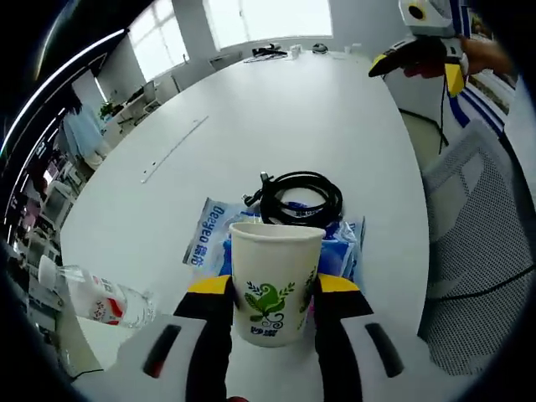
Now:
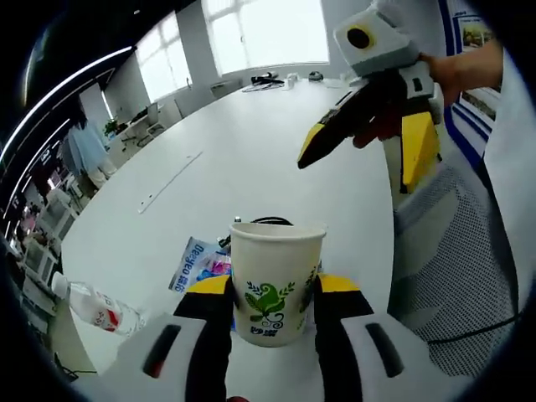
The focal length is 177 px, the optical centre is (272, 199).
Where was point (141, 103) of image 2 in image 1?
[136, 84]
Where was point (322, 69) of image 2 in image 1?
[326, 42]
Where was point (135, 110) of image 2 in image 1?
[130, 91]
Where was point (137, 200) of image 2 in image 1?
[139, 171]
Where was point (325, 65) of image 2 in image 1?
[328, 39]
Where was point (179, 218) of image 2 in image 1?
[189, 181]
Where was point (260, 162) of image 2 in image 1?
[277, 120]
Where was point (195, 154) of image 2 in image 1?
[202, 118]
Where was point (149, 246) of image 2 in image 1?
[155, 217]
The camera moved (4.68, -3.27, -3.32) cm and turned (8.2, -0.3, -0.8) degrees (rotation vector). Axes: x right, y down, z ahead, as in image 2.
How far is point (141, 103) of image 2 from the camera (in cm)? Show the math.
In image 1: (136, 84)
Lens distortion: too large to triangulate
Depth ≈ 328.8 cm
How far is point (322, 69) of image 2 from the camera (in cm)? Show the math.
In image 1: (326, 42)
Lens distortion: too large to triangulate
Depth ≈ 177.3 cm
